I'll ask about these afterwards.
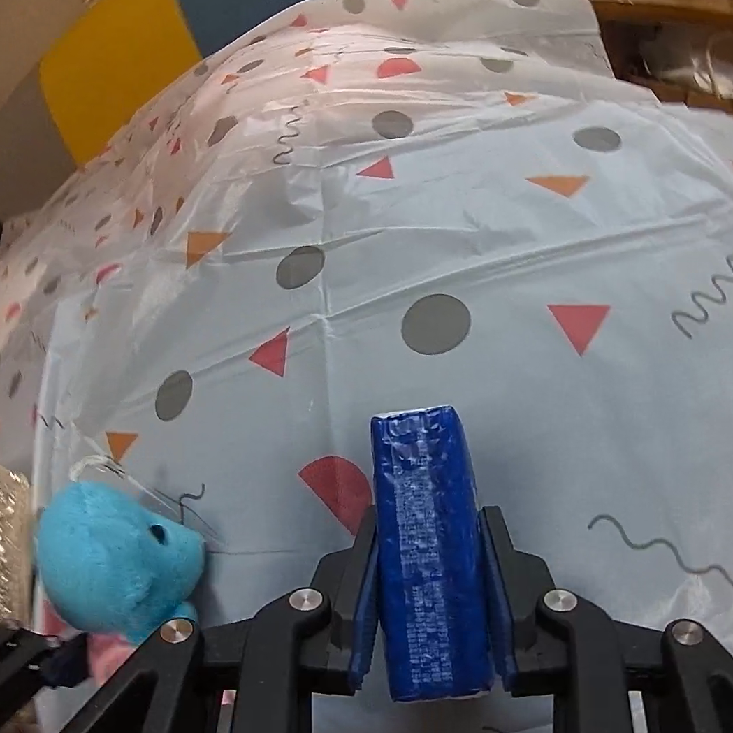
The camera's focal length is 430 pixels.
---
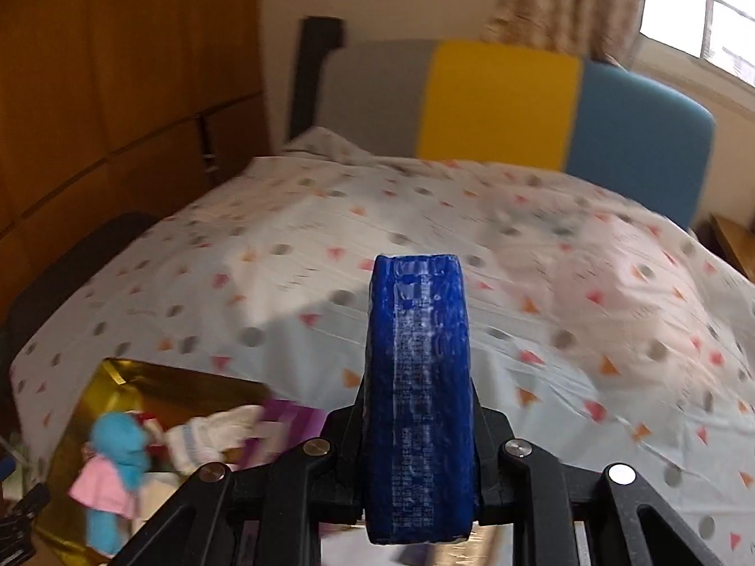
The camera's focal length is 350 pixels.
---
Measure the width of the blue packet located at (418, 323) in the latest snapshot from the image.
1.0 inches

